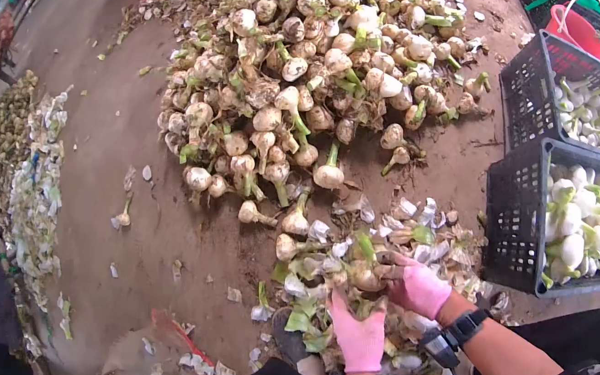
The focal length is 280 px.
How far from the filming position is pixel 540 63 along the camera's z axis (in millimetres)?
402

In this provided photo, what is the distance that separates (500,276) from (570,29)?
746 mm

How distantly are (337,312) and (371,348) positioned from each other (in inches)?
2.78

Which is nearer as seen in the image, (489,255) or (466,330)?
(466,330)

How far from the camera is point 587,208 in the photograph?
338 millimetres

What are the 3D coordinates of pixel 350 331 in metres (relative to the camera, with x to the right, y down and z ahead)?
(0.061, 0.196, 0.341)

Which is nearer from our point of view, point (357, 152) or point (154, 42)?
point (357, 152)

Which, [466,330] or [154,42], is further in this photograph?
[154,42]

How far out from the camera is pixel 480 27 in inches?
25.61

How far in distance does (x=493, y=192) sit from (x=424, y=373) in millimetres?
435

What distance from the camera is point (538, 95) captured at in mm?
433

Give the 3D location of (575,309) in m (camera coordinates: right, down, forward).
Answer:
(0.769, 0.374, 0.453)

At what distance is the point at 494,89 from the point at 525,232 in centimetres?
43.6

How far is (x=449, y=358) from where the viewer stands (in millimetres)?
300

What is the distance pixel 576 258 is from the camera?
1.020 feet

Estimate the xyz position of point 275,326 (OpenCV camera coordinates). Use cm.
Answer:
(-7.0, 31.8, 59.3)

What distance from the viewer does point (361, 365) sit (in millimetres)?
315

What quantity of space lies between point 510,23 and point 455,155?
1.956 feet

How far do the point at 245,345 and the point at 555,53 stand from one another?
1.090m

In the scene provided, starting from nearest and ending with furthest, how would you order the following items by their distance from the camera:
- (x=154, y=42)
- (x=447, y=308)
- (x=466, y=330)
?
1. (x=466, y=330)
2. (x=447, y=308)
3. (x=154, y=42)

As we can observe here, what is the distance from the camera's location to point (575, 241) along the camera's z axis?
315mm

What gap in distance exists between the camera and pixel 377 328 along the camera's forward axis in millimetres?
337

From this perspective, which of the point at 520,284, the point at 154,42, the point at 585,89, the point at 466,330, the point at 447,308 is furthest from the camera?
the point at 154,42
